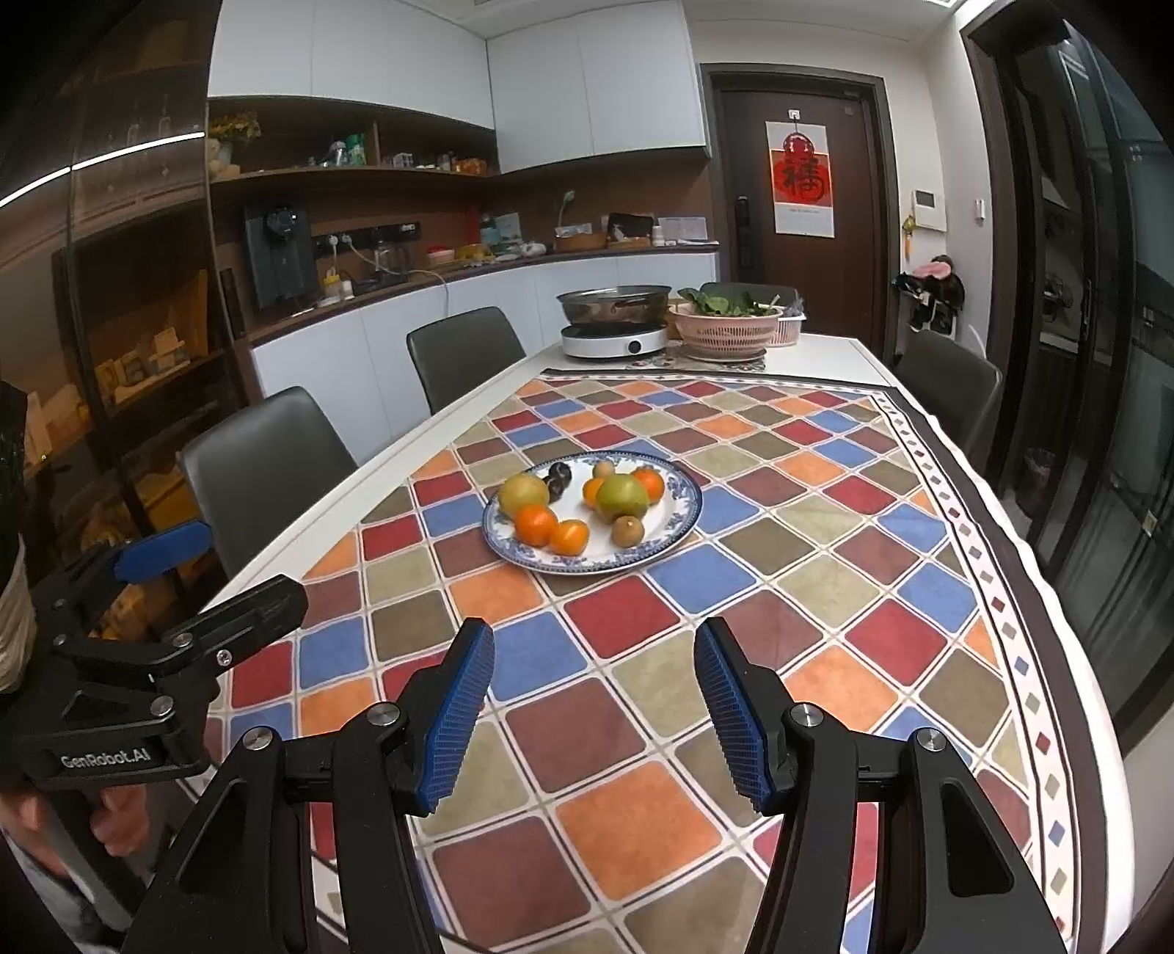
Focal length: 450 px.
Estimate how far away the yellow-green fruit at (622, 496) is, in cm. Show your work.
Actual size ≈ 4.5 cm
Opposite edges: (596, 500), (646, 493)
Size in the image = √((646 - 596)² + (500 - 493)²) = 50 px
Distance = focal length · actual size / size in the image = 450 · 4.5 / 50 = 40.5 cm
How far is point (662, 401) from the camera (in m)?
0.712
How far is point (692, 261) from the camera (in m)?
1.804
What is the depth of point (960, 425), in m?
0.561
